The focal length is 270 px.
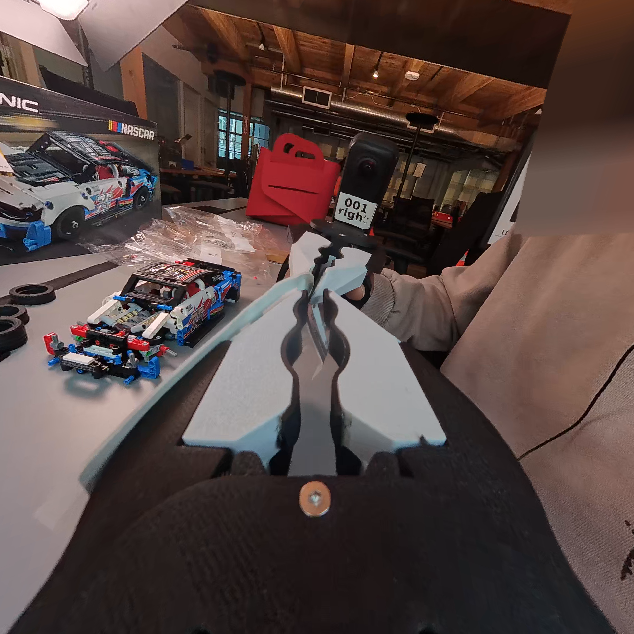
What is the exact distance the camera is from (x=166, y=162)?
272.3cm

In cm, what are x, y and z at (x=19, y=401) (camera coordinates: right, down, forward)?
(-25.8, 7.3, 23.1)

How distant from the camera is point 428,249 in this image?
4.599 meters

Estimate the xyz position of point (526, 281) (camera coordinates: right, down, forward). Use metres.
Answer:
(0.229, -0.039, 0.290)

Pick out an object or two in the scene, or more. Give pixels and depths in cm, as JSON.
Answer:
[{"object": "grey desk", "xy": [51, 429], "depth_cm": 21.5}]

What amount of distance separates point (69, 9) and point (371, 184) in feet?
2.032

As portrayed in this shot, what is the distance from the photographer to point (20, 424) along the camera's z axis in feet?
0.703

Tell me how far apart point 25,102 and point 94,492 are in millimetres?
624

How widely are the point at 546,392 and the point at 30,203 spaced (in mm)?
734

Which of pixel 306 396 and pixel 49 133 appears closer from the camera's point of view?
pixel 306 396

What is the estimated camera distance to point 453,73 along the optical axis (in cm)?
491.9

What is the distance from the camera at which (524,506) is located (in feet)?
0.173

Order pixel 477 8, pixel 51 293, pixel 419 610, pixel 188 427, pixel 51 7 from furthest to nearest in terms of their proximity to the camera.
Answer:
pixel 477 8
pixel 51 7
pixel 51 293
pixel 188 427
pixel 419 610

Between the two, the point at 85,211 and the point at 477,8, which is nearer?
the point at 85,211

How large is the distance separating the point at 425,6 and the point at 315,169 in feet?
11.661

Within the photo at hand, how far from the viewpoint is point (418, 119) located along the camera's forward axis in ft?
11.435

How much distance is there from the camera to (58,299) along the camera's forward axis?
14.86 inches

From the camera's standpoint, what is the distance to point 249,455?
60 millimetres
